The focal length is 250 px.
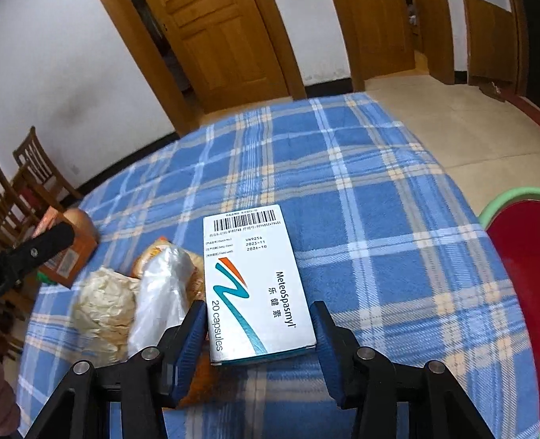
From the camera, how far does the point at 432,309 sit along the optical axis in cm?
11.3

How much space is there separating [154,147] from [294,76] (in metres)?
1.197

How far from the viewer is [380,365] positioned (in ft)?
0.212

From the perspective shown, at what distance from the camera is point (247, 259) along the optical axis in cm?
13.3

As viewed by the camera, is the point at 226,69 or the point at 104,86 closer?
the point at 104,86

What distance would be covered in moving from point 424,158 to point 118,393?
10.25 inches

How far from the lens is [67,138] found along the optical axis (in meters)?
1.498

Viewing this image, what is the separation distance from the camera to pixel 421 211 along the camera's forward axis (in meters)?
0.159

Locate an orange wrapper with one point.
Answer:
[155, 251]

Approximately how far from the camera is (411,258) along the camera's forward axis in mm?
139

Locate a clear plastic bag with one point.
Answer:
[161,293]

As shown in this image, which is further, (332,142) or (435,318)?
(332,142)

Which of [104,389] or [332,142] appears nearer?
[104,389]

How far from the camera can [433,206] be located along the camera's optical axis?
0.517 ft

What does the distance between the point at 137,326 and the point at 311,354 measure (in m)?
0.099

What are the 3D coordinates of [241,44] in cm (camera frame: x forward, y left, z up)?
(149.4, 19.5, 131.8)

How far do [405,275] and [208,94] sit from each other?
2175mm

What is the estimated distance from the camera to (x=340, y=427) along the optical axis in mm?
88

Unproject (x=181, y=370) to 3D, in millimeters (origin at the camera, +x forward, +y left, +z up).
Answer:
(69, 31, -52)
